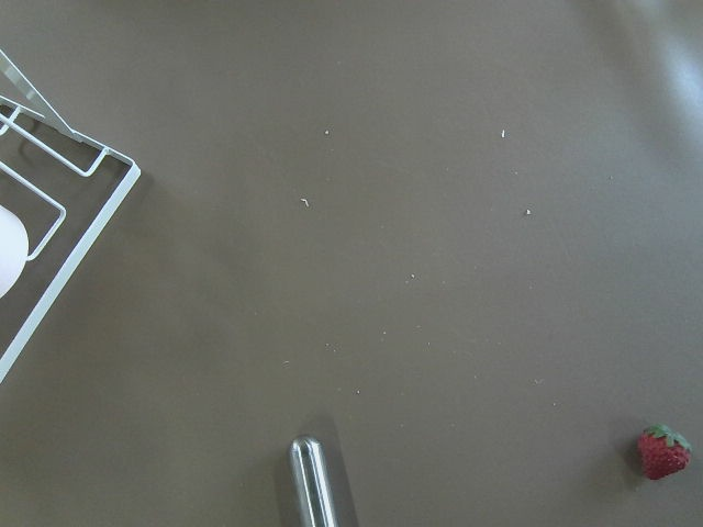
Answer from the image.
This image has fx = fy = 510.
The picture puts the point at (245, 86) at a depth of 42.2 centimeters.
The camera sees the point at (506, 332) at a depth of 38.1 centimeters.
distance from the point at (559, 269) to the point at (610, 225) is roughly 5.9 centimeters
